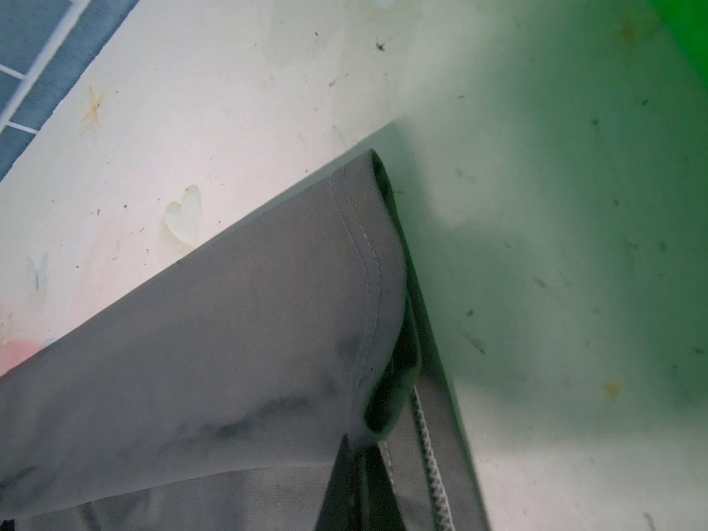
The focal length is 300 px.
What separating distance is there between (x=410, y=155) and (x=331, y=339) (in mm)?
78

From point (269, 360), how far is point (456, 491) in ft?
0.295

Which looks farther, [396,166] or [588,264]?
[396,166]

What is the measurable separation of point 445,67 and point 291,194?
82mm

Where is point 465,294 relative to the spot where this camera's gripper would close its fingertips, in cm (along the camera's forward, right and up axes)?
(1.8, 4.2, 4.4)

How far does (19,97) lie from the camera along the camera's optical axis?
280 mm

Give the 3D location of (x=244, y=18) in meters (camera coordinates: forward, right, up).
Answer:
(0.167, -0.059, 0.125)

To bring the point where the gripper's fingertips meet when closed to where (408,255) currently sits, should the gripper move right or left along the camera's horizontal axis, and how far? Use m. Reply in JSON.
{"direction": "right", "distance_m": 0.022}

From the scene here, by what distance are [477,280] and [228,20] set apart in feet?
0.613

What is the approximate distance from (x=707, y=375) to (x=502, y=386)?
53mm

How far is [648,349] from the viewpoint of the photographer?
8.7 cm

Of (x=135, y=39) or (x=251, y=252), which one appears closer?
(x=251, y=252)

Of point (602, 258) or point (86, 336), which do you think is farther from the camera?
point (86, 336)

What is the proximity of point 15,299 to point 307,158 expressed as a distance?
33.1 cm

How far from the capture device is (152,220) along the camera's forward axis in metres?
0.194

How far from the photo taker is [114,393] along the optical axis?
19.1cm

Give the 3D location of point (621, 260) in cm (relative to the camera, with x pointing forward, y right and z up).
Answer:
(9.2, 8.2, 0.1)

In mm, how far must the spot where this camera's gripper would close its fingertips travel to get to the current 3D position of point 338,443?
34

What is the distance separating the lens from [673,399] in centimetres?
8.4

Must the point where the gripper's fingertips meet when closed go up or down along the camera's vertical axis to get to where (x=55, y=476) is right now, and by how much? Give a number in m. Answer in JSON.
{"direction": "down", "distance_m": 0.092}

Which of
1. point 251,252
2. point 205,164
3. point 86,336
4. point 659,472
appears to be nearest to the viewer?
point 659,472

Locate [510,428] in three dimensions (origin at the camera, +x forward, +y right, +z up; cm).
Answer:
(10.1, 5.4, -5.3)

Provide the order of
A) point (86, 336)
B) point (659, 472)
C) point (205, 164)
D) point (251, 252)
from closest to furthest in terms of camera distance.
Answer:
point (659, 472) → point (251, 252) → point (205, 164) → point (86, 336)

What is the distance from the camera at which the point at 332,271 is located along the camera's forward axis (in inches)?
4.97

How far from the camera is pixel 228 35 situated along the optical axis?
0.562ft

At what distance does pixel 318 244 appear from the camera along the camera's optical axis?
129 mm

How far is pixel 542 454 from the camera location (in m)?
0.097
